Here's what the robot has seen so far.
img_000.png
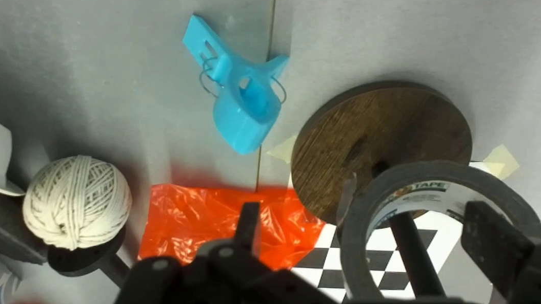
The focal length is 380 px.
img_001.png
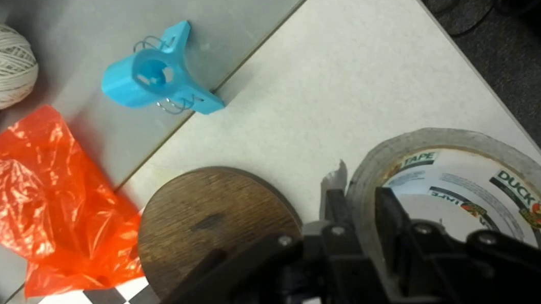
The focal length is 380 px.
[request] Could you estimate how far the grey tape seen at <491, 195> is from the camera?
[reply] 18 cm
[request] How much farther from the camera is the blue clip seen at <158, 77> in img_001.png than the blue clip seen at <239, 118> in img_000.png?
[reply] 5 cm
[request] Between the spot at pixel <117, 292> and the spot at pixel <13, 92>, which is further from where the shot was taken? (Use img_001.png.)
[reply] The spot at pixel <117, 292>
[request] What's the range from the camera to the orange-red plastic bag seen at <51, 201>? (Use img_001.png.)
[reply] 38 cm
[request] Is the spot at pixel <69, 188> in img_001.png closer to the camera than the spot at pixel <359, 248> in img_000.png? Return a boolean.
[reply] False
